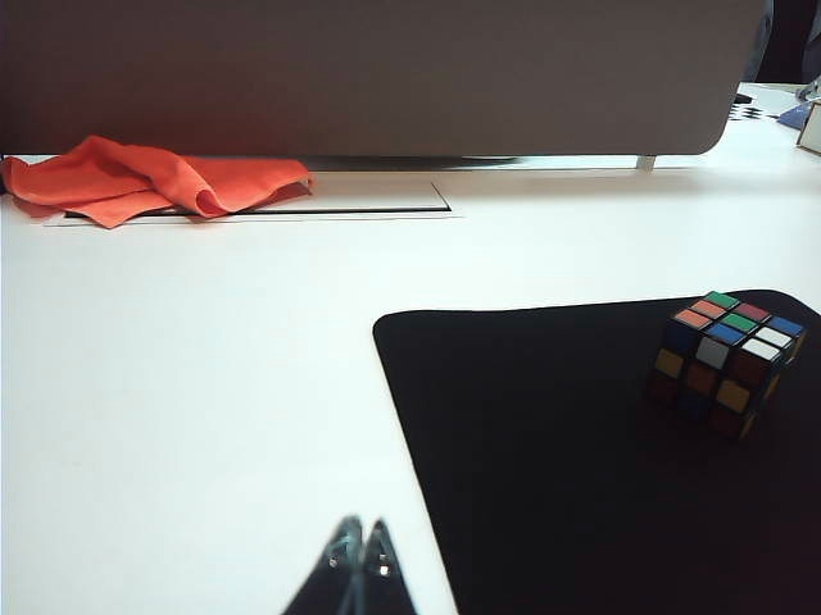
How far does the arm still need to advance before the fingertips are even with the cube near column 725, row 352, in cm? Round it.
21 centimetres in the pointing direction.
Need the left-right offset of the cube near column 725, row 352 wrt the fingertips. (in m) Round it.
Maybe 0.18 metres to the right.
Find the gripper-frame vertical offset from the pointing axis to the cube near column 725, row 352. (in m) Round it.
Go 0.10 metres down.
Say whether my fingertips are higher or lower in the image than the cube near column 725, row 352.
In the image, the fingertips appear lower than the cube near column 725, row 352.
